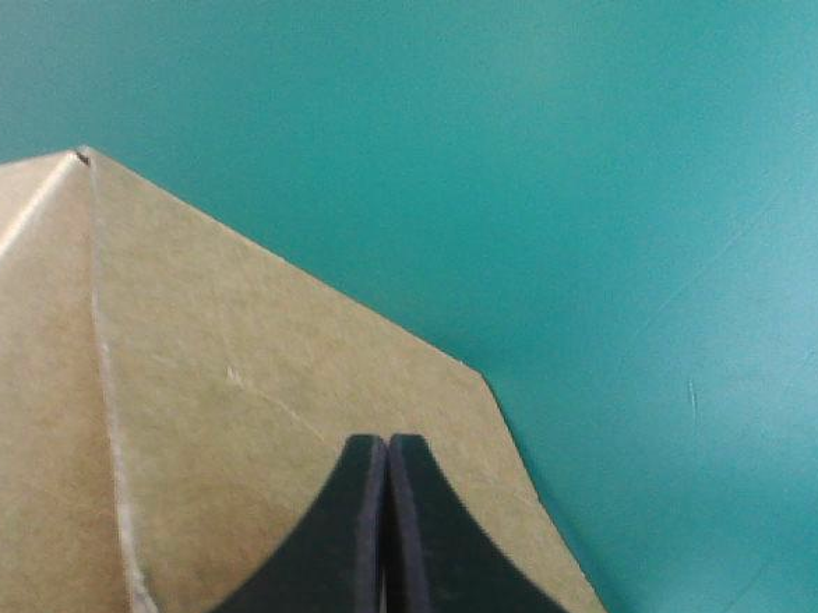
[request] The teal-green cover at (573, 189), left of the hand or right of it?
[reply] right
[request] Along the approach direction, how far must the gripper still advance to reach the teal-green cover (millimeters)?
[reply] about 165 millimeters
[request] vertical gripper-frame offset to the teal-green cover (millimeters)?
[reply] up: 19 millimeters
